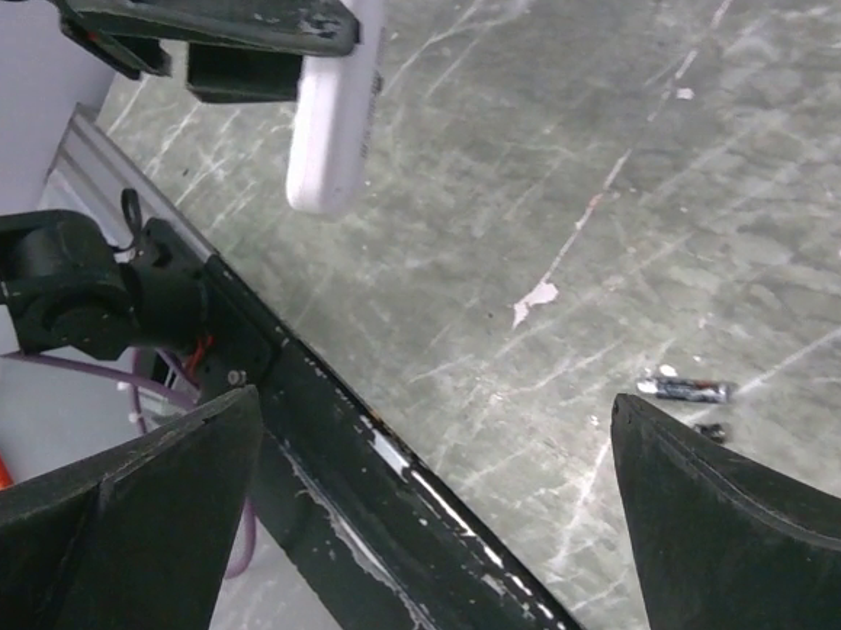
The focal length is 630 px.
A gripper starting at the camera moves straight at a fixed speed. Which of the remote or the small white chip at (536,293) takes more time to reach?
the small white chip
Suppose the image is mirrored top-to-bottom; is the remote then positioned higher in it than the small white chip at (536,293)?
no
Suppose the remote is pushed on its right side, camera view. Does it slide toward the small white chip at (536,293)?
no
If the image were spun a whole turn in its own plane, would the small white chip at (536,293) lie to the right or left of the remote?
right
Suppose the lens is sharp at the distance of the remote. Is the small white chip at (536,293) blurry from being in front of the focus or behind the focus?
behind the focus
